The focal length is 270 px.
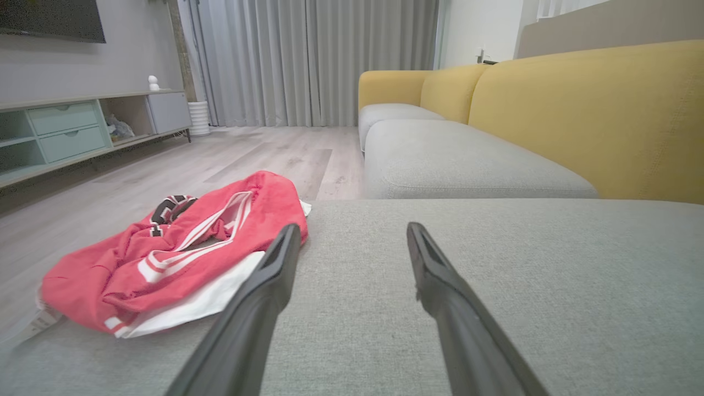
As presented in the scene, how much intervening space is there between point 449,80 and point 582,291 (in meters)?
1.996

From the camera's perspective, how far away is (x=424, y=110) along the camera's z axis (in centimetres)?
208.5

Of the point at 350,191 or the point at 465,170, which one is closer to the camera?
the point at 465,170

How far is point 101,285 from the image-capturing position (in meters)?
0.217

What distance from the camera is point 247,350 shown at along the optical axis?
61 mm

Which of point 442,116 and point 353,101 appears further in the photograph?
point 353,101

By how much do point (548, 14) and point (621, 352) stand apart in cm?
198.9

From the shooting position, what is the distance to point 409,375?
0.179 meters

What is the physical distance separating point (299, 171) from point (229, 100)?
2.433 meters

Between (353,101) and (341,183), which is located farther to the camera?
(353,101)

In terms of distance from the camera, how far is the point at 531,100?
1.012 m

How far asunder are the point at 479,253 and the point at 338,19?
3699mm

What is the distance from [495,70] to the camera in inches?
52.59

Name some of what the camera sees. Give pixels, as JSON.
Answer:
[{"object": "red garment", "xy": [171, 248]}]

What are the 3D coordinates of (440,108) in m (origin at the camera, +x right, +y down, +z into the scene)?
(0.676, -0.781, 2.041)

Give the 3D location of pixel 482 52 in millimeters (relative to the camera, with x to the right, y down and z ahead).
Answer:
(1010, -1230, 2052)

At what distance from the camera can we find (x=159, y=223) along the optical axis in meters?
0.337

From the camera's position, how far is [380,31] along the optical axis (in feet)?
10.484
